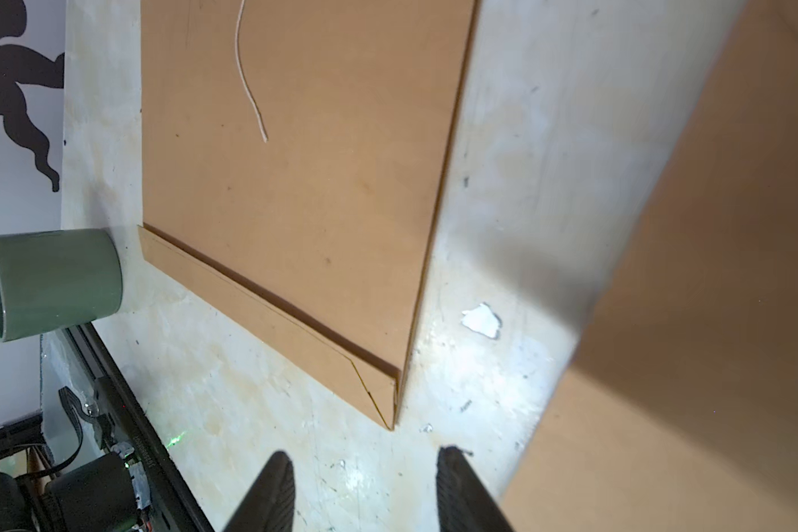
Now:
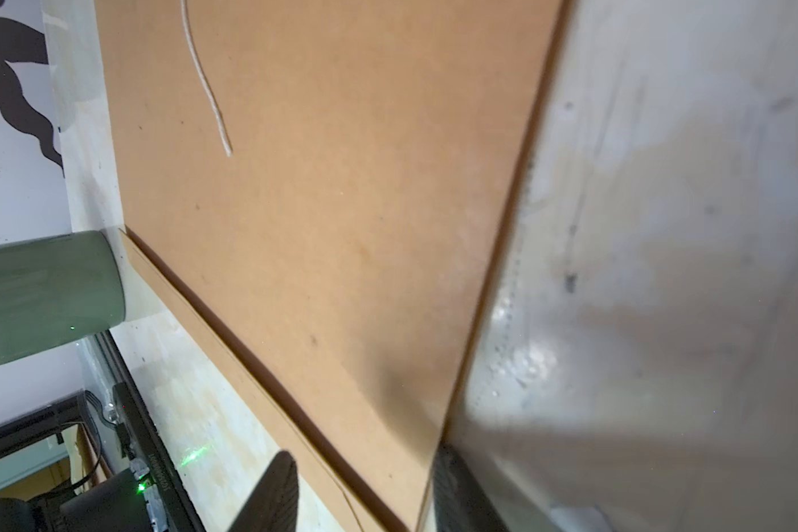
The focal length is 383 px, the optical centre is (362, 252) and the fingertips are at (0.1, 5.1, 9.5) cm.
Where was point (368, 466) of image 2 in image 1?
[369, 334]
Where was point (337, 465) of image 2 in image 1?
[345, 344]
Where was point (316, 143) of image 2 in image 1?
[336, 122]
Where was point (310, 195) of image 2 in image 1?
[330, 157]
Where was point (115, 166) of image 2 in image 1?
[140, 168]
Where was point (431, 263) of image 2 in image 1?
[410, 181]
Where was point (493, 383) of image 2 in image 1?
[432, 250]
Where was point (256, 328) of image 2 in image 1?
[278, 269]
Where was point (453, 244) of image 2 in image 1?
[424, 166]
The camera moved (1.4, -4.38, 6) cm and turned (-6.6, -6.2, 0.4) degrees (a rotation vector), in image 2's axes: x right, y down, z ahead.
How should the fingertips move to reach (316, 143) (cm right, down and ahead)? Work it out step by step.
In image 1: (336, 122)
Lens distortion: small, but non-square pixels can throw off triangulation
Depth by eye ≈ 10.4 cm
Right of the camera ≈ -1.3 cm
Down from the camera ≈ -2.8 cm
Offset = (right, down, depth) - fingertips = (-1.3, -2.8, 10.4) - (0.1, 5.1, 9.5) = (-1.4, -7.9, 0.9) cm
Would closing now pinch that exact spot? no
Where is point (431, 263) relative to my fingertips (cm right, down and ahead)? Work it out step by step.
In image 1: (410, 181)
Lens distortion: small, but non-square pixels can throw off triangulation
Depth by eye ≈ 8.5 cm
Right of the camera = (x - centre x) × depth / focal length = (431 - 362) × 8.5 / 383 = 1.5 cm
Down from the camera = (y - centre y) × depth / focal length = (263 - 252) × 8.5 / 383 = 0.2 cm
Offset = (right, down, depth) - fingertips = (1.5, 0.2, 8.5) - (0.1, 5.1, 9.5) = (1.4, -4.9, -1.0) cm
Would closing now pinch that exact spot? no
